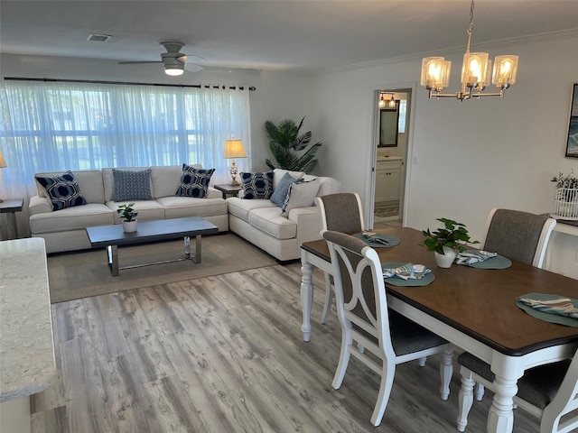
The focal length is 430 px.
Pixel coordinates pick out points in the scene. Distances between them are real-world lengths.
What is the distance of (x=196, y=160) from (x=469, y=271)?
16.9ft

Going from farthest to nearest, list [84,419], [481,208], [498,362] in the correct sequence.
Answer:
[481,208], [84,419], [498,362]

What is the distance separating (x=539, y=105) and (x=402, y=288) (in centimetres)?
304

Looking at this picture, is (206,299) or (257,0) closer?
(257,0)

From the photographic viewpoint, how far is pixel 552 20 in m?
3.39

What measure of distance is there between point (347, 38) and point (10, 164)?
14.9 ft

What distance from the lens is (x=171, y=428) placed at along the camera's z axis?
89.6 inches

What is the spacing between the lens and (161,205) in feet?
18.7

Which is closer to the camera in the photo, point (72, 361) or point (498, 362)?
point (498, 362)

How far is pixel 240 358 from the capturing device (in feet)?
9.67

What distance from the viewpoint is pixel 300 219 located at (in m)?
4.82

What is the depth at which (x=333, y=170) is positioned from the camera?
716 cm

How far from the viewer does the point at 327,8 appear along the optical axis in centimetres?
302

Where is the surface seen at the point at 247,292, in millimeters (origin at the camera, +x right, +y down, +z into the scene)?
(-393, 731, 4082)

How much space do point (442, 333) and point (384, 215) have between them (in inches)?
218

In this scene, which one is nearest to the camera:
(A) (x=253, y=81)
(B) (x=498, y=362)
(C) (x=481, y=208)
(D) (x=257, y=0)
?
(B) (x=498, y=362)

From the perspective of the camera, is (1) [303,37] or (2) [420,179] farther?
(2) [420,179]

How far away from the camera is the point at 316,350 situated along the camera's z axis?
3051 millimetres

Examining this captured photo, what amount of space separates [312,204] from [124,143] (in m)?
3.02

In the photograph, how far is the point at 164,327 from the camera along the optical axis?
339 cm

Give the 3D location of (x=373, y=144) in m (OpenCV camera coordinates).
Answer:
(1.24, -1.05, 6.26)

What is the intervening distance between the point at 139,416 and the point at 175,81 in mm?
5215

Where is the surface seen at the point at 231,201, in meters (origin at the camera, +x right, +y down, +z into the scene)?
(-0.81, -0.21, 6.03)
